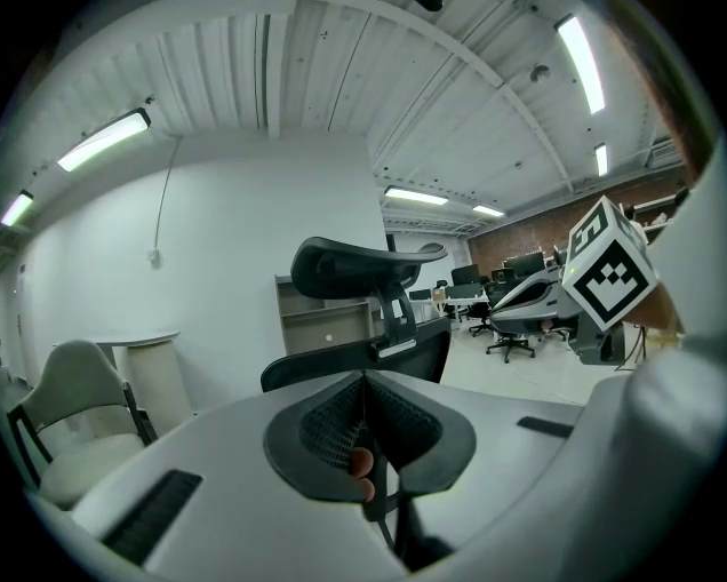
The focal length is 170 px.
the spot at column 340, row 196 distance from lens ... 1.40 m
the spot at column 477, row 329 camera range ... 3.02 m
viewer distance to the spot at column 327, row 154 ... 1.39 m
